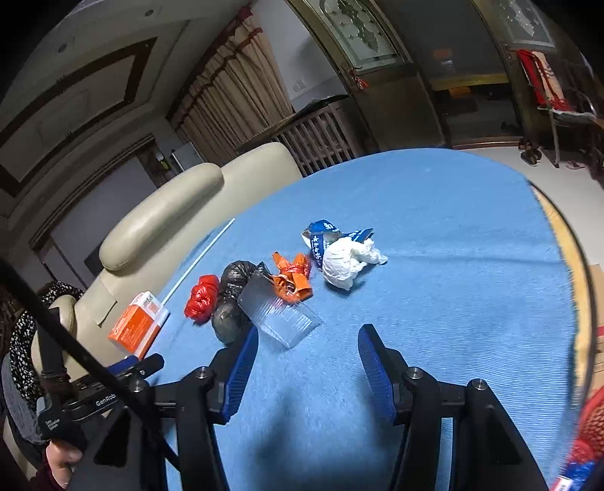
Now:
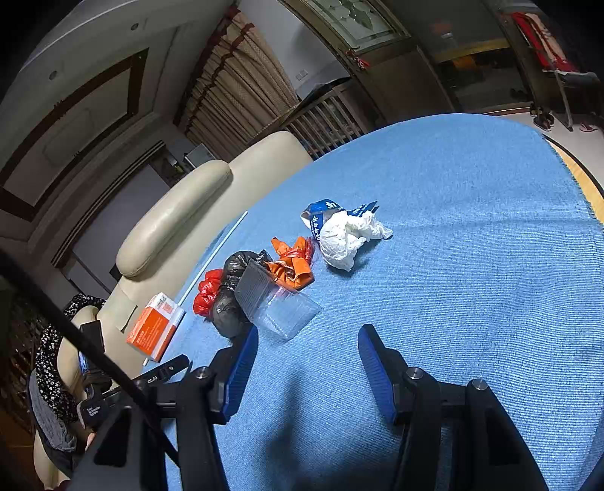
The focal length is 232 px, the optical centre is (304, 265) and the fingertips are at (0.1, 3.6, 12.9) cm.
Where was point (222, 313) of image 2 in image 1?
[226, 319]
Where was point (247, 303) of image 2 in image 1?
[251, 312]
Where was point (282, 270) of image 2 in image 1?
[283, 284]
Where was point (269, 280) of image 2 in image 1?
[274, 292]
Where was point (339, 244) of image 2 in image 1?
[343, 266]
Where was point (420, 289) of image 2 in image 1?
[410, 310]
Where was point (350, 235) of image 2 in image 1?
[353, 259]
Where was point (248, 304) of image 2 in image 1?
[253, 314]
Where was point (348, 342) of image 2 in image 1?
[348, 352]
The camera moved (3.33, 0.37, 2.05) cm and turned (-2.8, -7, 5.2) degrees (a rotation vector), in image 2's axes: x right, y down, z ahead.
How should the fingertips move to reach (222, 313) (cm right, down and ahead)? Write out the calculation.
Match in image 1: (226, 319)
Lens distortion: small
Corrected for the turn = (226, 319) rotated by (2.8, 7, -5.2) degrees = (261, 311)
Parallax in x = 261 - 222 = 39 px
Pixels from centre = 261 - 304 = -43 px
Depth = (focal length * move right - pixels from centre * move ahead) / parallax = (232 * 3.33 - (-43) * 2.05) / 39 = (772.56 - (-88.15)) / 39 = 860.71 / 39 = 22.1 cm
Right of the camera ~ -8.3 cm
Down from the camera ~ 4.9 cm
From the fingertips = (right, down, depth) - fingertips = (-8.3, 4.9, 22.1) - (0.1, 3.6, 12.9) = (-8.4, 1.3, 9.2) cm
Would closing now pinch that exact spot? no
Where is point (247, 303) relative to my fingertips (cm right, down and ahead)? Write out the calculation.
Match in image 1: (251, 312)
Lens distortion: small
Corrected for the turn = (251, 312) rotated by (2.8, 7, -5.2) degrees = (284, 303)
Parallax in x = 284 - 247 = 37 px
Pixels from centre = 284 - 304 = -20 px
Depth = (focal length * move right - pixels from centre * move ahead) / parallax = (232 * 3.33 - (-20) * 2.05) / 37 = (772.56 - (-41)) / 37 = 813.56 / 37 = 22.0 cm
Right of the camera ~ -5.6 cm
Down from the camera ~ 3.7 cm
From the fingertips = (right, down, depth) - fingertips = (-5.6, 3.7, 22.0) - (0.1, 3.6, 12.9) = (-5.7, 0.1, 9.1) cm
Would closing now pinch that exact spot? no
